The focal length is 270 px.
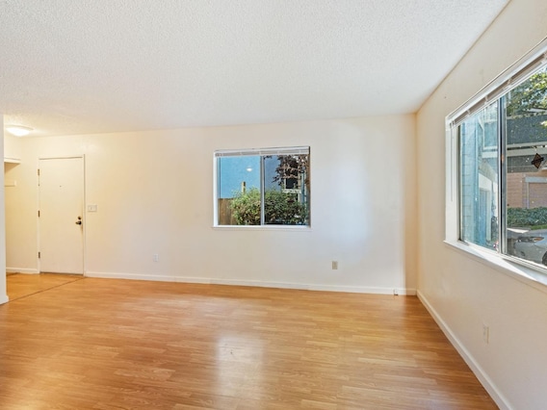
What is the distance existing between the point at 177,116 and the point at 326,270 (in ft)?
9.84

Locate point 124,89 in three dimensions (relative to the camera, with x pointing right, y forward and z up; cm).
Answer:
(-153, 281, 119)

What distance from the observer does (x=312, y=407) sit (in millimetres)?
1627

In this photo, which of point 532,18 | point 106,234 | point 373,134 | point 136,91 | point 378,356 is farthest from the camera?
point 106,234

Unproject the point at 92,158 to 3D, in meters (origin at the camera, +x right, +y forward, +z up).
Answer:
(-3.05, 4.63, 0.79)

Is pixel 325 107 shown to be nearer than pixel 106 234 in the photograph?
Yes

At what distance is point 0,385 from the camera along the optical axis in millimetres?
1928

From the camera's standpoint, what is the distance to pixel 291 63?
2.23 m

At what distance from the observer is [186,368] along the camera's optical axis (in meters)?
2.06

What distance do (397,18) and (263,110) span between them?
6.51ft

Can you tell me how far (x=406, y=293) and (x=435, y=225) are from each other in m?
1.22

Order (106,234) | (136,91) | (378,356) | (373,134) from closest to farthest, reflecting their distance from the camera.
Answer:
(378,356)
(136,91)
(373,134)
(106,234)

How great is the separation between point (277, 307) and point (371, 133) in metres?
2.63

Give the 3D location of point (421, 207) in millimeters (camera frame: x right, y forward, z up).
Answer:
(1913, 3378, -32)

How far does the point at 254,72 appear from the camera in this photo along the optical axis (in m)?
2.41

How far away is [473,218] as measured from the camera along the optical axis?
7.32 feet

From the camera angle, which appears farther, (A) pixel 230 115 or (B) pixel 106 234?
(B) pixel 106 234

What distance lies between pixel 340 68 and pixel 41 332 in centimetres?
376

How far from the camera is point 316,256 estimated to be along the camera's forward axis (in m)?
3.85

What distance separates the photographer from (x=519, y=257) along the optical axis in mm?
1607

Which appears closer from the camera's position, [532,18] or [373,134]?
[532,18]

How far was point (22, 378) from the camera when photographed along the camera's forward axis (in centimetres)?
200

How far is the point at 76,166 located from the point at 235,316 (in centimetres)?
393
